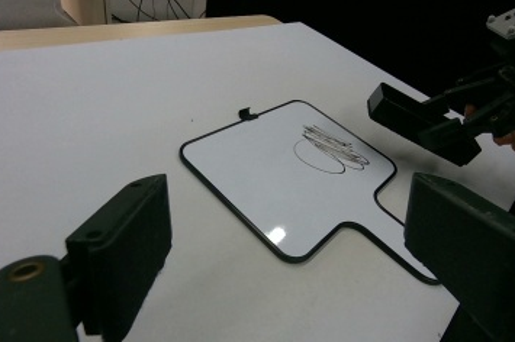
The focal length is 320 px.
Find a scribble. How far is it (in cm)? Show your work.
Position in the image: (332, 147)
Endpoints: (300, 139), (360, 169)
Size in the image = sqrt((360 - 300)**2 + (169 - 139)**2) = 67 px
Actual size ~ 7.5 cm
Distance = focal length * actual size / size in the image = 320 * 7.5 / 67 = 35.8 cm
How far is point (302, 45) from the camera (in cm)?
60.1
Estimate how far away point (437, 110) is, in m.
0.365
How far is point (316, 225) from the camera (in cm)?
27.8
